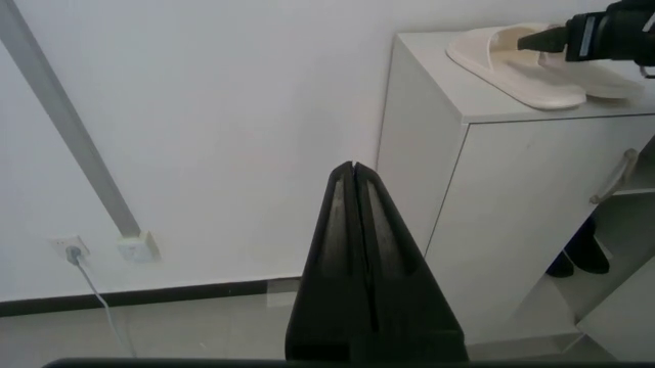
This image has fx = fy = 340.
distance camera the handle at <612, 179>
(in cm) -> about 46.2 cm
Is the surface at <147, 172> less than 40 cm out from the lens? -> no
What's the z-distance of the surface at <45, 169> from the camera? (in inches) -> about 26.3 in
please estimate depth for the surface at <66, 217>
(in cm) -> about 75.2 cm
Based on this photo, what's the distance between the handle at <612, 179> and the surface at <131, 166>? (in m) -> about 0.840 m
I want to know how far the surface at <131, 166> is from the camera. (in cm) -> about 69.0 cm
